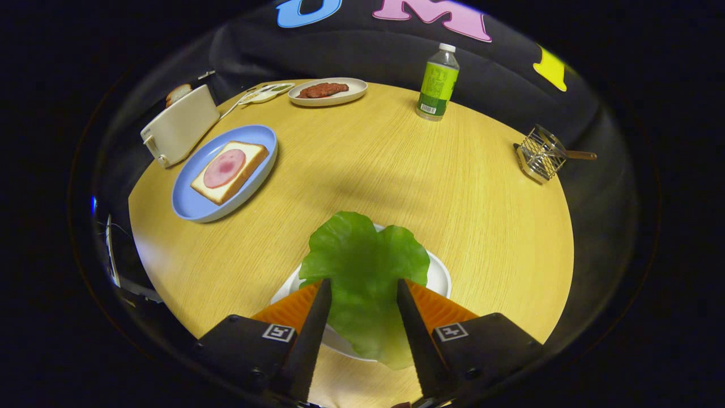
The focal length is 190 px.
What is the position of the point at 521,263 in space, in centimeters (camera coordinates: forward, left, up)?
(18.2, -21.4, -8.3)

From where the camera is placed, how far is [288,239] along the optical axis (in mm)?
195

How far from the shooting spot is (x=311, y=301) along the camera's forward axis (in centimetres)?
10.7

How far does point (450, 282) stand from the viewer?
16.0 centimetres

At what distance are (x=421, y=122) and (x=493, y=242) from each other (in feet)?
0.940

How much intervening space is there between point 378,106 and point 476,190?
293 millimetres

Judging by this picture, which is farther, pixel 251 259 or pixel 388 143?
pixel 388 143

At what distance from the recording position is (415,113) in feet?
1.123

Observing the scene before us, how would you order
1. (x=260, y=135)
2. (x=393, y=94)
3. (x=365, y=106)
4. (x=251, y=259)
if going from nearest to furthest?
(x=251, y=259) < (x=260, y=135) < (x=365, y=106) < (x=393, y=94)

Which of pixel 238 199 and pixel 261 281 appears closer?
pixel 261 281

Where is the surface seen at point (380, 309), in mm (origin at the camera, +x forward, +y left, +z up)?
(129, -10, -89)

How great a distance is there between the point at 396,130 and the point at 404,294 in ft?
0.983

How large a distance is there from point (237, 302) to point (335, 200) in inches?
7.48

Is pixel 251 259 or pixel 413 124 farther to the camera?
pixel 413 124

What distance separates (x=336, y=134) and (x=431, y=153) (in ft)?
0.539

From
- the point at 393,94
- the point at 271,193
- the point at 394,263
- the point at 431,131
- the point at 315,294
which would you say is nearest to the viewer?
the point at 315,294

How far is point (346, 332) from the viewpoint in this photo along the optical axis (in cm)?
11.7

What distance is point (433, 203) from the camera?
0.737 ft

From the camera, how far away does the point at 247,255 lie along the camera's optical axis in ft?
0.594

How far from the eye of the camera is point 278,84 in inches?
17.27

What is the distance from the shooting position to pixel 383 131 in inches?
11.72

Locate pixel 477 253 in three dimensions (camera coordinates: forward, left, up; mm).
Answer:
(192, -132, -58)

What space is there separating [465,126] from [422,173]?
23.1 cm
